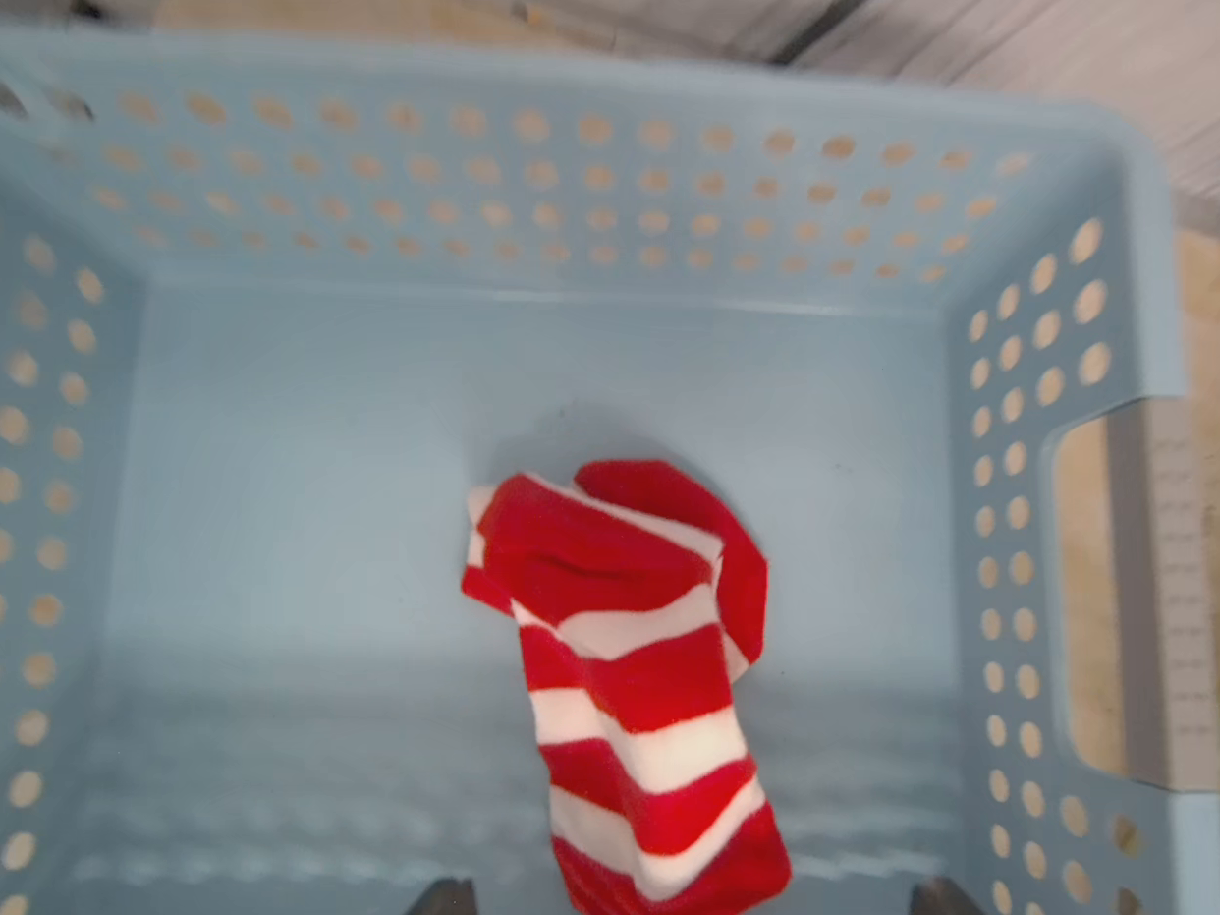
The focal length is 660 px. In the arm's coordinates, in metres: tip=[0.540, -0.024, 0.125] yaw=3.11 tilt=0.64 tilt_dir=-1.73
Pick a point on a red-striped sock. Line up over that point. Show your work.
Red-striped sock: pixel (627, 678)
Going straight down, the gripper lands at: (650, 803)
Error right in the image ≈ -0.005 m
Error up in the image ≈ 0.026 m
Image right, in the arm's axes = (cos(yaw), sin(yaw)) = (cos(3.11), sin(3.11)) = (-1.000, 0.032)
Image up, in the arm's axes = (-sin(yaw), cos(yaw)) = (-0.032, -1.000)
Move = error right * image right + error up * image up = -0.005 * (-1.000, 0.032) + 0.026 * (-0.032, -1.000) = (0.004, -0.026) m
Goal = tip + move = (0.540, -0.024) + (0.004, -0.026) = (0.544, -0.050) m
Length of the move = sqrt(0.004^2 + (-0.026)^2) = 0.026 m
Lined up before the move (within 0.02 m)? 0.026 >= 0.02, so no
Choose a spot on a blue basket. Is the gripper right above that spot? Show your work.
Blue basket: pixel (524, 198)
Going straight down, the gripper lands at: (650, 803)
Error right in the image ≈ -0.035 m
Error up in the image ≈ 0.146 m
Image right, in the arm's axes = (cos(yaw), sin(yaw)) = (cos(3.11), sin(3.11)) = (-1.000, 0.032)
Image up, in the arm's axes = (-sin(yaw), cos(yaw)) = (-0.032, -1.000)
Move = error right * image right + error up * image up = -0.035 * (-1.000, 0.032) + 0.146 * (-0.032, -1.000) = (0.030, -0.147) m
Goal = tip + move = (0.540, -0.024) + (0.030, -0.147) = (0.570, -0.171) m
Length of the move = sqrt(0.030^2 + (-0.147)^2) = 0.150 m
Lined up (within 0.02 m)? 0.150 >= 0.02, so no
